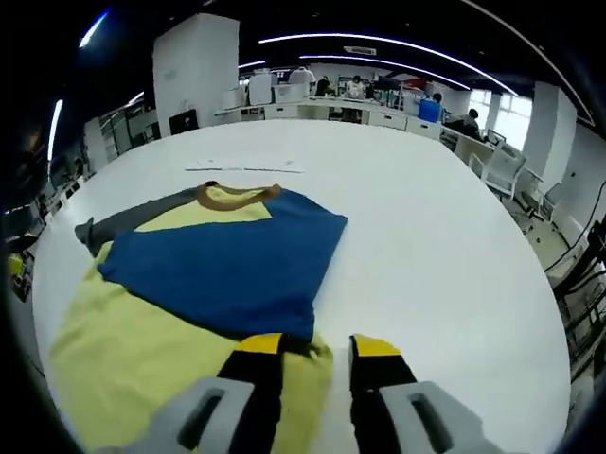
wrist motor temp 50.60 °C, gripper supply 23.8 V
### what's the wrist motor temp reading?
The wrist motor temp is 50.60 °C.

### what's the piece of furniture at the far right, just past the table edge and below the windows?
an office chair

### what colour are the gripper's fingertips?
yellow and black

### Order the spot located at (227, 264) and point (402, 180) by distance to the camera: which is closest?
the spot located at (227, 264)

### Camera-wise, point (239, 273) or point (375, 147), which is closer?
point (239, 273)

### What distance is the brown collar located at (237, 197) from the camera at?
261 mm

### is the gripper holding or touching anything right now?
The jaws are open with nothing gripped between them, though the left one looks to be at or over the edge of the shirt.

